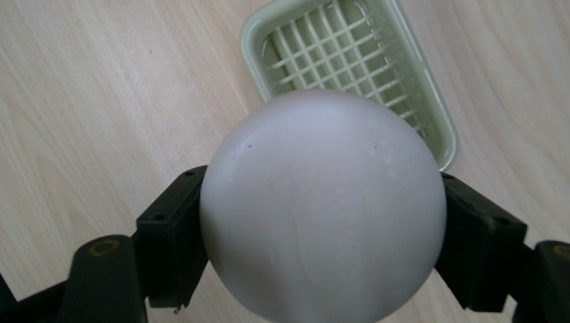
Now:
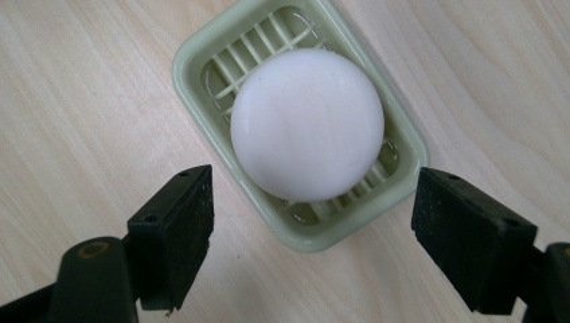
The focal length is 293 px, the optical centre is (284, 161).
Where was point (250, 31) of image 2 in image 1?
[314, 11]
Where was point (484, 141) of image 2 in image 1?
[502, 140]
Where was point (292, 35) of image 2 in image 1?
[347, 20]
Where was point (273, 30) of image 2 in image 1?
[334, 12]
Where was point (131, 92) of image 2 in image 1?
[186, 54]
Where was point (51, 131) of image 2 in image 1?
[104, 81]
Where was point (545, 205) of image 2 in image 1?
[545, 202]
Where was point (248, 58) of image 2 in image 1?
[304, 36]
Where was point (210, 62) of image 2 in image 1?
[269, 35]
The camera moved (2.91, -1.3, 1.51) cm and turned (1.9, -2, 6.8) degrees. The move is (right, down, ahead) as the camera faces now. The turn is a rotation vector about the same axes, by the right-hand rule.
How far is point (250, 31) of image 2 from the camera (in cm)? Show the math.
Match in image 1: (314, 11)
Lens distortion: small
Without the rotation = (314, 11) rotated by (-1.9, 2, -6.8) degrees = (307, 20)
Disparity in x = 307 - 250 = 57 px
Pixels from centre = 307 - 284 = 23 px
Depth = (focal length * move right - pixels from centre * move ahead) / disparity = (293 * 2.91 - 23 * 1.51) / 57 = (852.63 - 34.73) / 57 = 817.9 / 57 = 14.3 cm
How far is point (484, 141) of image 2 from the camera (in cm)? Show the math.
Match in image 1: (502, 140)
Lens distortion: small
Without the rotation = (502, 140) rotated by (-1.9, 2, -6.8) degrees = (514, 122)
Disparity in x = 514 - 484 = 30 px
Pixels from centre = 514 - 284 = 230 px
Depth = (focal length * move right - pixels from centre * move ahead) / disparity = (293 * 2.91 - 230 * 1.51) / 30 = (852.63 - 347.3) / 30 = 505.33 / 30 = 16.8 cm
